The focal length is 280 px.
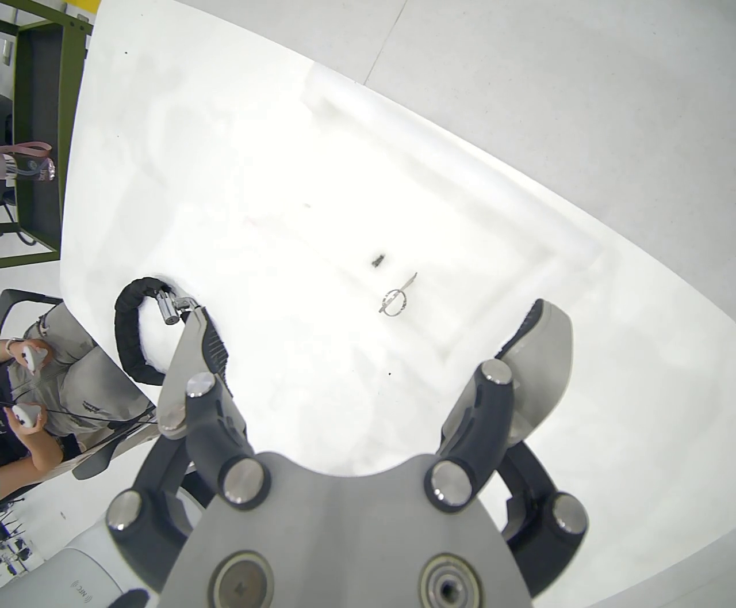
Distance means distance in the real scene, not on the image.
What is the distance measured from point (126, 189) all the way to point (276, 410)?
39.5cm

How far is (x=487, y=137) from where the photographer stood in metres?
0.245

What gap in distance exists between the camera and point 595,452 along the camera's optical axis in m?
0.247

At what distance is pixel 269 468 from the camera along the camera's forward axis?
61 millimetres

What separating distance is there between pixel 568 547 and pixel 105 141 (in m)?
0.615

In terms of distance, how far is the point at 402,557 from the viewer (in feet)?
0.157

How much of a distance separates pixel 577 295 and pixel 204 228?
420 millimetres

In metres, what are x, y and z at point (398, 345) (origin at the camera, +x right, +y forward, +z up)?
(0.044, 0.299, -0.056)

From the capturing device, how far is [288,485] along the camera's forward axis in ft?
0.190

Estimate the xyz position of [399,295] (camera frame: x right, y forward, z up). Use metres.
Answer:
(0.042, 0.271, -0.001)

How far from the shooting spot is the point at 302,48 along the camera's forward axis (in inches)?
11.58

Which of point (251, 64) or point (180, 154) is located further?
point (180, 154)

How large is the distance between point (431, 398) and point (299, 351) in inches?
6.63

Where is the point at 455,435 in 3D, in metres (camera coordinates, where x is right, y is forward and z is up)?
(0.027, 0.074, -0.038)

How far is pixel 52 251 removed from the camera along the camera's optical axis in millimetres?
747

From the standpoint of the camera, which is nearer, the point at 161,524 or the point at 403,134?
the point at 161,524

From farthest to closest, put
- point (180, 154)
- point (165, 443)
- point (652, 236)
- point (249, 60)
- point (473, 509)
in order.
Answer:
point (180, 154), point (249, 60), point (652, 236), point (165, 443), point (473, 509)

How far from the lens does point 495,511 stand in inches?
11.70

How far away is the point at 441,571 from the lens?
0.046 m

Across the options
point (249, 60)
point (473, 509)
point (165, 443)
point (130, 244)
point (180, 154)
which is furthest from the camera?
point (130, 244)

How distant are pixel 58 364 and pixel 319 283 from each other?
0.928m

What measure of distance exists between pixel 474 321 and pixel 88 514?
3.363 metres

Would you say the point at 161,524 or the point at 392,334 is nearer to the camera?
the point at 161,524
